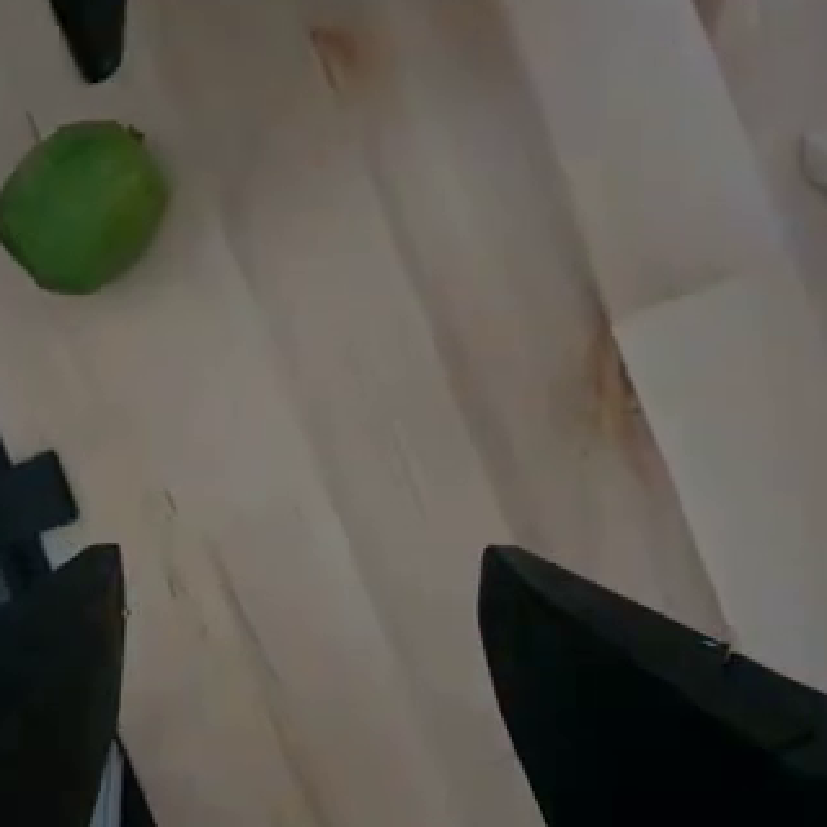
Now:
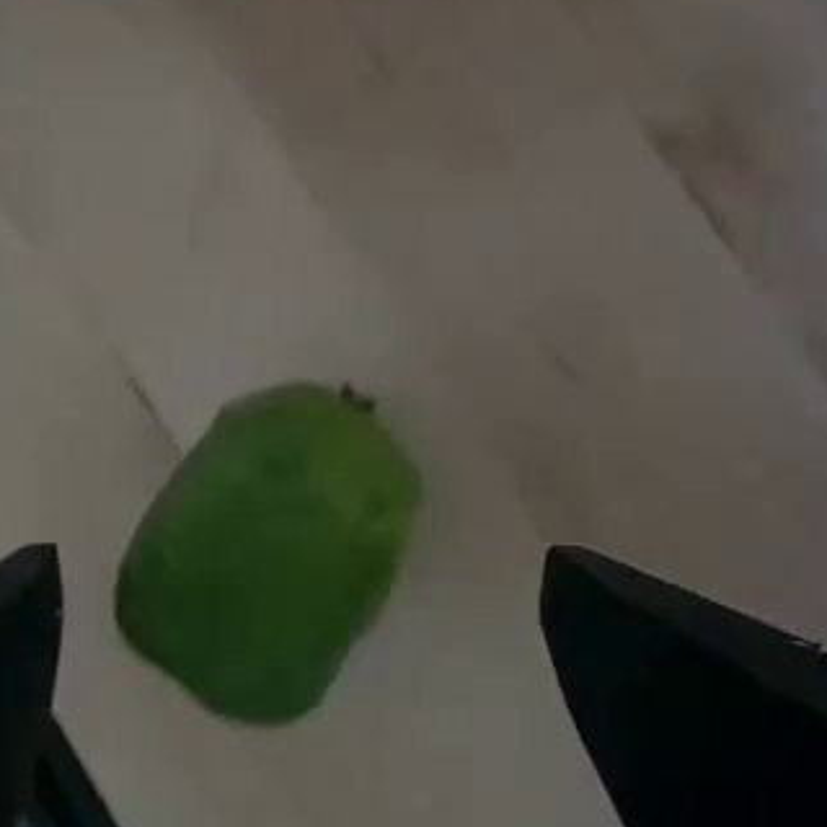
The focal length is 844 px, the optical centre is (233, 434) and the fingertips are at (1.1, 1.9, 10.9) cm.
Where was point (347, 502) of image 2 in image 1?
[119, 174]
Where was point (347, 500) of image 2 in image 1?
[119, 173]
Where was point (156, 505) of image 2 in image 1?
[20, 164]
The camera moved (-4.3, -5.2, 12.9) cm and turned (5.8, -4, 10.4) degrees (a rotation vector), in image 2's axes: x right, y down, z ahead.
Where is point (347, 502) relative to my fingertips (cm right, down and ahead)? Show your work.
In image 1: (119, 174)
Lens distortion: small
Without the rotation = (119, 174) rotated by (-5.8, 4, -10.4) degrees = (144, 285)
Parallax in y = 285 - 502 = -217 px
Pixels from centre = 285 - 434 = -149 px
Depth = (focal length * move down - pixels from centre * move ahead) / parallax = (844 * (-5.2) - (-149) * 12.9) / (-217) = (-4388.8 - (-1922.1)) / (-217) = -2466.7 / (-217) = 11.4 cm
Right of the camera = (x - centre x) * depth / focal length = (347 - 233) * 11.4 / 844 = 1.5 cm
Down from the camera = (y - centre y) * depth / focal length = (502 - 434) * 11.4 / 844 = 0.9 cm
Offset = (right, down, depth) - fingertips = (1.5, 0.9, 11.4) - (1.1, 1.9, 10.9) = (0.4, -1.0, 0.5) cm
Is that point where the fingertips would close? maybe
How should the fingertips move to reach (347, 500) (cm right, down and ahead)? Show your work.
In image 1: (119, 173)
Lens distortion: small
Without the rotation = (119, 173) rotated by (-5.8, 4, -10.4) degrees = (144, 284)
Parallax in y = 284 - 500 = -216 px
Pixels from centre = 284 - 434 = -150 px
Depth = (focal length * move down - pixels from centre * move ahead) / parallax = (844 * (-5.2) - (-150) * 12.9) / (-216) = (-4388.8 - (-1935)) / (-216) = -2453.8 / (-216) = 11.4 cm
Right of the camera = (x - centre x) * depth / focal length = (347 - 233) * 11.4 / 844 = 1.5 cm
Down from the camera = (y - centre y) * depth / focal length = (500 - 434) * 11.4 / 844 = 0.9 cm
Offset = (right, down, depth) - fingertips = (1.5, 0.9, 11.4) - (1.1, 1.9, 10.9) = (0.4, -1.0, 0.5) cm
Is that point where the fingertips would close? maybe
